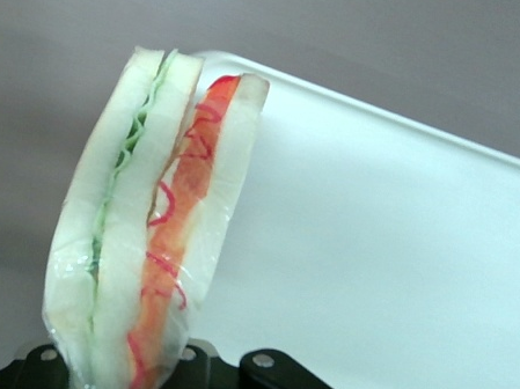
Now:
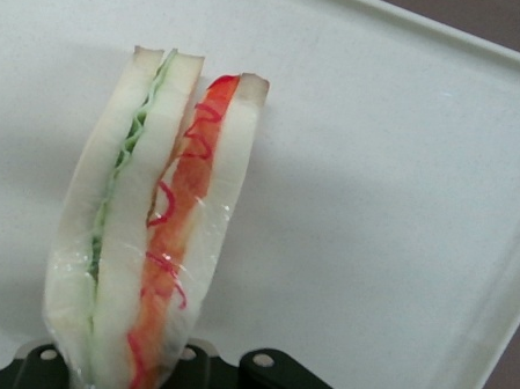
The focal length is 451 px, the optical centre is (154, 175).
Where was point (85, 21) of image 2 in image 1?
[360, 182]
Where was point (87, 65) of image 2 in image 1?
[357, 210]
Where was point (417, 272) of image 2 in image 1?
out of view
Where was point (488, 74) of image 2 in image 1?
out of view
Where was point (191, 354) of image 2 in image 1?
on the gripper
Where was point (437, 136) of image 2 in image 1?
out of view
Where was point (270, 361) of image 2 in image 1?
on the gripper
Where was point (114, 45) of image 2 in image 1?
[378, 198]
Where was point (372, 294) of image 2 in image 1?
out of view
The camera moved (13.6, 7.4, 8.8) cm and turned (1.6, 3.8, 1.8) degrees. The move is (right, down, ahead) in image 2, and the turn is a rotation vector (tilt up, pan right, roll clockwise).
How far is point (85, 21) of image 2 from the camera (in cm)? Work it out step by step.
In image 1: (360, 182)
Lens distortion: small
Corrected for the turn = (360, 182) rotated by (-1.6, -3.8, -1.8) degrees = (325, 188)
Shift in x = 325 - 85 = 240 px
Pixels from centre = 325 - 154 = 171 px
Depth = (focal length * move right - pixels from centre * move ahead) / shift = (451 * 13.6 - 171 * 8.8) / 240 = (6133.6 - 1504.8) / 240 = 4628.8 / 240 = 19.3 cm
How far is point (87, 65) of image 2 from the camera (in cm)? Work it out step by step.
In image 1: (357, 210)
Lens distortion: small
Corrected for the turn = (357, 210) rotated by (-1.6, -3.8, -1.8) degrees = (324, 216)
Shift in x = 324 - 87 = 237 px
Pixels from centre = 324 - 154 = 170 px
Depth = (focal length * move right - pixels from centre * move ahead) / shift = (451 * 13.6 - 170 * 8.8) / 237 = (6133.6 - 1496) / 237 = 4637.6 / 237 = 19.6 cm
